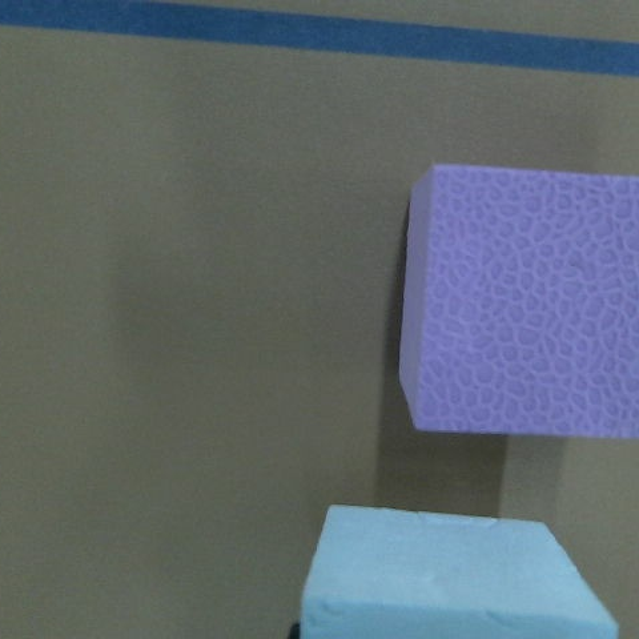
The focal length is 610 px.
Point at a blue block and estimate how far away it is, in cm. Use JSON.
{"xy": [446, 578], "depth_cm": 12.7}
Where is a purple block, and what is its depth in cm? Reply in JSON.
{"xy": [551, 318], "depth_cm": 14.0}
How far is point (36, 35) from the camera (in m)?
0.181
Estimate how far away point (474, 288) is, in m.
0.138
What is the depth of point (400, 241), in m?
0.195
